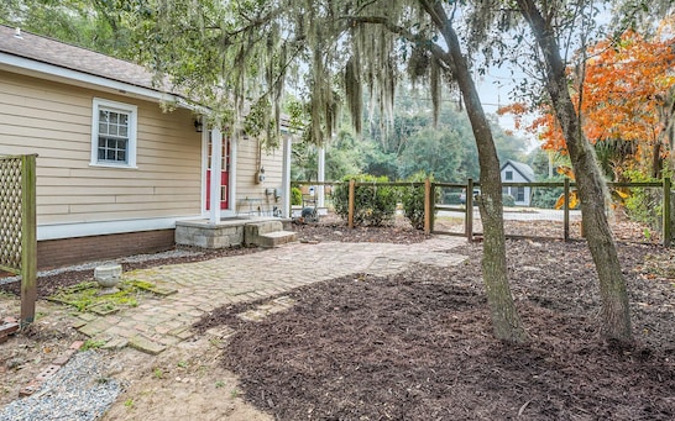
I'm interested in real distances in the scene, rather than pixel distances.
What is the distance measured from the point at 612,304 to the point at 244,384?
101 inches

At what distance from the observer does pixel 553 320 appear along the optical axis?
336 centimetres

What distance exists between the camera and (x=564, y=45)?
2.81 m

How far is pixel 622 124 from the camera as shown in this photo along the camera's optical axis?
28.5 feet

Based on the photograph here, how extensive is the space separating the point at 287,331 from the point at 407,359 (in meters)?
1.04

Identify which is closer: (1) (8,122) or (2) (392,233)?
(1) (8,122)

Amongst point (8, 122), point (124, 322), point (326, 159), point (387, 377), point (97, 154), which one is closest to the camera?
point (387, 377)

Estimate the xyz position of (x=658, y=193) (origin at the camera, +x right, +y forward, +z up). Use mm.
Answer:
(6286, 7910, 337)

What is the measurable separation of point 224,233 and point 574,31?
629 cm

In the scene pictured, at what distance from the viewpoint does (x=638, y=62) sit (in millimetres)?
7535

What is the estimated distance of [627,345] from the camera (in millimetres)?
2765

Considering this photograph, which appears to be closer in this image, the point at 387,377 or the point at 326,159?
the point at 387,377

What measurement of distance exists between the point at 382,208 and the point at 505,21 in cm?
704

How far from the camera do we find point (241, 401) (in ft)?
7.64

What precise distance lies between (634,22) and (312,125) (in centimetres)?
309

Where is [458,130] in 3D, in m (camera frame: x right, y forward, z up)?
(10.32, 34.49, 6.88)

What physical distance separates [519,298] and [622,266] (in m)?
2.51

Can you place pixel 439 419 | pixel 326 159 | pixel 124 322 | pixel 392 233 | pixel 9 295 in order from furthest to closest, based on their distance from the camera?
1. pixel 326 159
2. pixel 392 233
3. pixel 9 295
4. pixel 124 322
5. pixel 439 419

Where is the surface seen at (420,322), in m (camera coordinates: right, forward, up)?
(0.70, 3.36, -0.95)

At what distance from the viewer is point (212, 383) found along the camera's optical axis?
8.41 feet

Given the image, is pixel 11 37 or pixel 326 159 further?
pixel 326 159

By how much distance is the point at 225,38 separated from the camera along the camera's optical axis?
409cm

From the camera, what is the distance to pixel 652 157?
10353 millimetres
